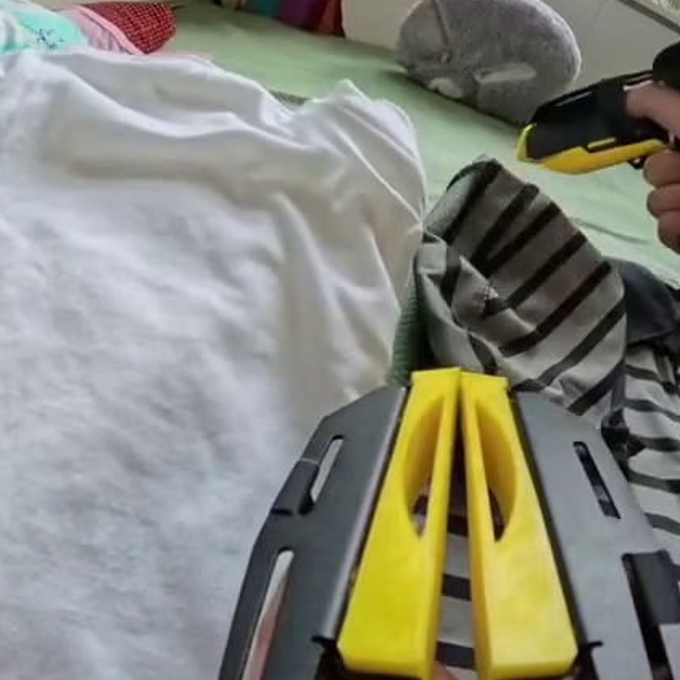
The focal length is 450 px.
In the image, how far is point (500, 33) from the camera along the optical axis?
0.763 meters

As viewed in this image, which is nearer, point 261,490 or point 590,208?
point 261,490

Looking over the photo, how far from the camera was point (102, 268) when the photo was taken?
0.472 feet

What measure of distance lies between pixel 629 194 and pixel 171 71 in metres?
0.812

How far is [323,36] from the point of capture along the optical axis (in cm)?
120.0

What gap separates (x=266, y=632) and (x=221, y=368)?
90 millimetres

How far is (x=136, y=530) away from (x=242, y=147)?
138 mm

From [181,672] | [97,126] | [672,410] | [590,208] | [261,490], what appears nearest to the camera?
[181,672]

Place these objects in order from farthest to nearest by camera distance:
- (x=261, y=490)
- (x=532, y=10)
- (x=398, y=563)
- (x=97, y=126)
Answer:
(x=532, y=10)
(x=97, y=126)
(x=261, y=490)
(x=398, y=563)

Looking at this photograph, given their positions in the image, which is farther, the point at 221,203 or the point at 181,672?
the point at 221,203

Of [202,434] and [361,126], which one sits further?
[361,126]

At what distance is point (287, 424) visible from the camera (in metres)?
0.146

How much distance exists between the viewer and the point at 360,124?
0.603ft

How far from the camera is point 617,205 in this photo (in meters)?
0.629

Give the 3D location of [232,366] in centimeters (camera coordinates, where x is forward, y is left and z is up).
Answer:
(14.5, 3.4, -0.8)

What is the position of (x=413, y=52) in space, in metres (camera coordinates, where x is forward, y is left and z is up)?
(0.888, -0.121, 0.630)

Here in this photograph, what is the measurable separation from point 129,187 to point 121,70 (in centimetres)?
6.8

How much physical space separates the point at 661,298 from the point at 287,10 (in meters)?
1.404

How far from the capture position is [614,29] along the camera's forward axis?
1007mm

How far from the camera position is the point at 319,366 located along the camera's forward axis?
0.509 ft

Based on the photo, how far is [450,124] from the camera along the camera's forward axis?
72.4cm

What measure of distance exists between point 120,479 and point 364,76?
959 millimetres

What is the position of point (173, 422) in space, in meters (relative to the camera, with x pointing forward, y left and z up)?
(0.127, 0.048, -0.022)
